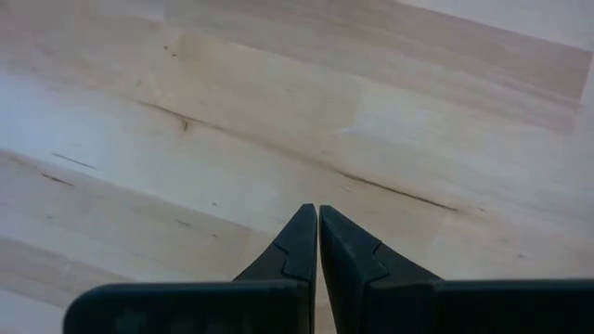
For this image, determine the depth of the spot at [72, 76]. I need it in inches. A rough figure will do. Answer in a sentence.
Answer: The depth is 6 inches.
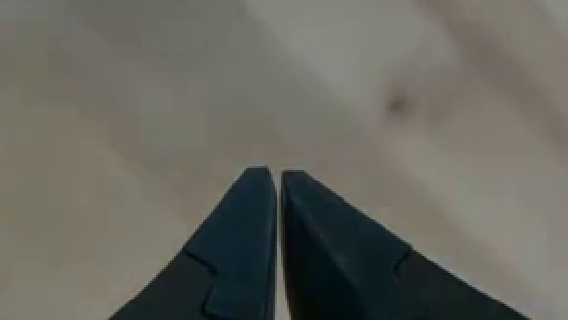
For this image, determine the depth of the spot at [268, 184]. I need it in inches. A rough figure will do. Answer in a sentence.
Answer: The depth is 4 inches.
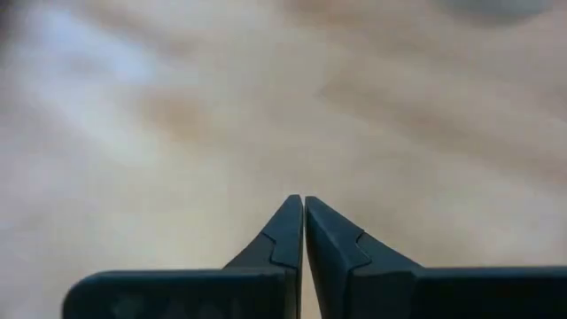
For this image, determine the depth of the spot at [302, 47]. I need it in inches. A rough figure will do. Answer in a sentence.
Answer: The depth is 8 inches.
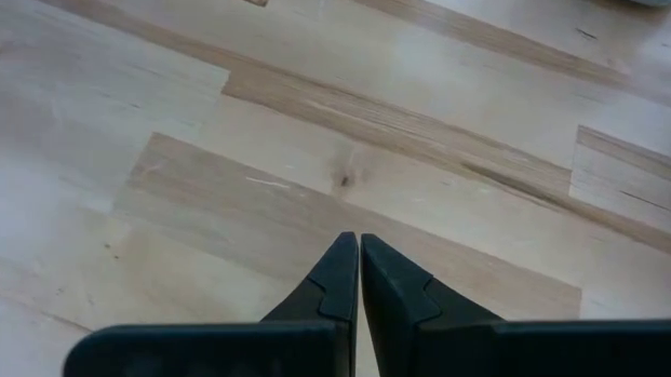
For this image, determine the depth of the spot at [257, 98]. I need it in inches. A rough figure will do. Answer in a sentence.
Answer: The depth is 7 inches.
